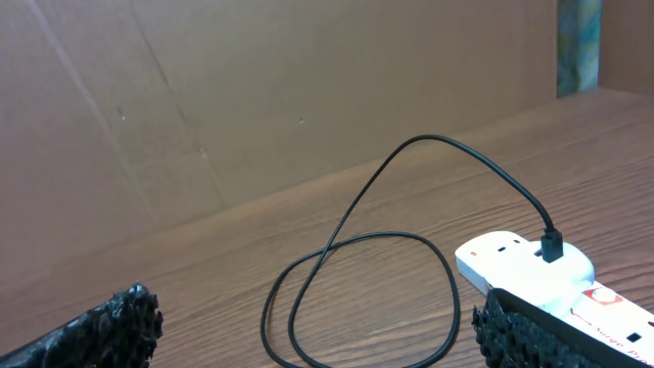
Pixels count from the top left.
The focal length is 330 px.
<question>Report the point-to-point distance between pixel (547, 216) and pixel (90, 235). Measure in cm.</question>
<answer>The 3D distance between pixel (547, 216) and pixel (90, 235) comes to 75.5 cm.</answer>
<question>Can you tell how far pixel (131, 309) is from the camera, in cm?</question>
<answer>The z-distance from the camera to pixel (131, 309) is 8.1 cm.</answer>
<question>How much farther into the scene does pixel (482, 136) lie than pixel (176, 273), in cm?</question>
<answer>Compared with pixel (176, 273), pixel (482, 136) is farther from the lens by 8.4 cm.</answer>
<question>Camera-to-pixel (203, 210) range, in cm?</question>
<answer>The depth of pixel (203, 210) is 65.2 cm.</answer>
